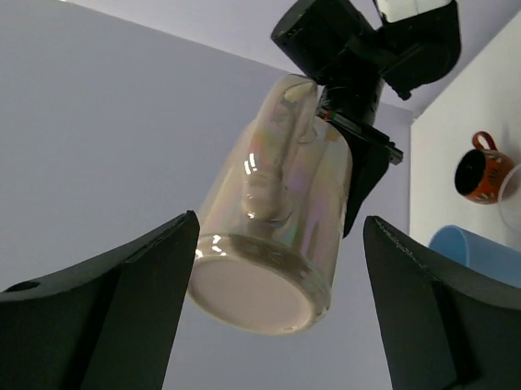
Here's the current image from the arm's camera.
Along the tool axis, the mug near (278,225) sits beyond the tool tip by 1 cm.
